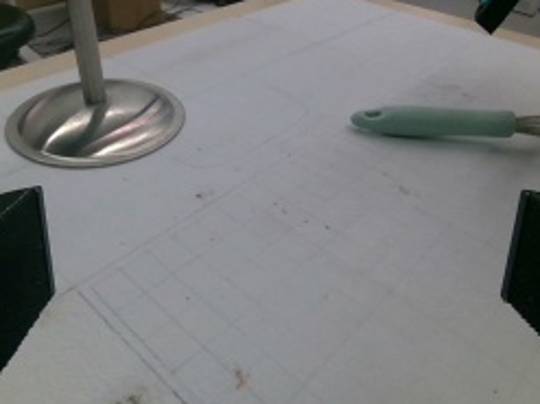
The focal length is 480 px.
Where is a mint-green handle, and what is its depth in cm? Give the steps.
Position in the image: (414, 121)
Opposite edges: (353, 121), (514, 121)
Apparent size = 514 − 353 = 161 px
True size ≈ 12.6 cm
Depth = focal length × true size / apparent size = 480 × 12.6 / 161 = 37.6 cm
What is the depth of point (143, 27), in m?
2.340
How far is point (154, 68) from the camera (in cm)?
49.5
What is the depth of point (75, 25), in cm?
35.4
